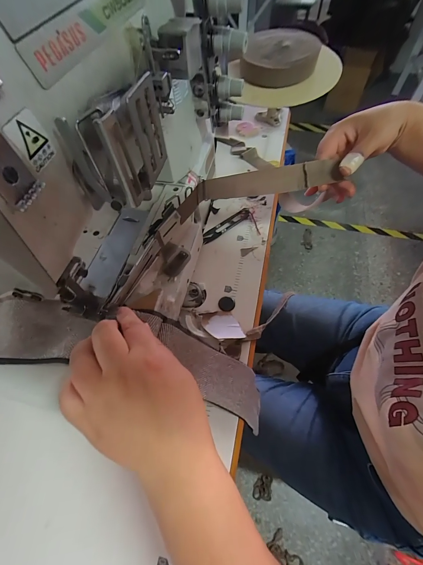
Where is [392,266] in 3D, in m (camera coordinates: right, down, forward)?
(0.933, -0.084, 1.325)

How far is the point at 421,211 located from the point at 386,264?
1.901ft

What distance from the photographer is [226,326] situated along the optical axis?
35.1 cm

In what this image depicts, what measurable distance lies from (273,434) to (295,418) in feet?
0.17

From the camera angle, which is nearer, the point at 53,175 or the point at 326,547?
the point at 53,175

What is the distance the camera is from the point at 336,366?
46.0cm

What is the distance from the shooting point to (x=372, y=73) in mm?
2012

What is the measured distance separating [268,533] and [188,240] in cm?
100.0

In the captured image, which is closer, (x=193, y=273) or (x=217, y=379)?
(x=217, y=379)

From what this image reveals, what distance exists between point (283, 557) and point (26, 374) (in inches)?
40.14

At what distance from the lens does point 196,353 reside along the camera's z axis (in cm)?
28.9

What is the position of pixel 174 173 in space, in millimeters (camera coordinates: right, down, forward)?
(-80, -235, 555)

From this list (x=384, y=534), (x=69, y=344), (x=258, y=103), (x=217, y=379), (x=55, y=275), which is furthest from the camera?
(x=258, y=103)

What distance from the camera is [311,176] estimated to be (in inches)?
12.71

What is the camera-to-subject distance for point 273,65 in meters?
0.48

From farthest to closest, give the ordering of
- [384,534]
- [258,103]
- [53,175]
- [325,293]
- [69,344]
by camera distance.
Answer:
[325,293], [258,103], [384,534], [69,344], [53,175]

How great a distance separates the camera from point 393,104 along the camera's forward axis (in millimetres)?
313

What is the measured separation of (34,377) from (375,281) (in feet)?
4.74

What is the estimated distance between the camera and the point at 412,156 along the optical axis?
13.81 inches

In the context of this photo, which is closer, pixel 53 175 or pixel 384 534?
pixel 53 175

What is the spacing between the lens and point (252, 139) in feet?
1.93

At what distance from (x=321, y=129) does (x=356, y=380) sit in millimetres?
2689

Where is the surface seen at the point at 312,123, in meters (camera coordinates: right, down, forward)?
(0.896, -1.416, 2.279)
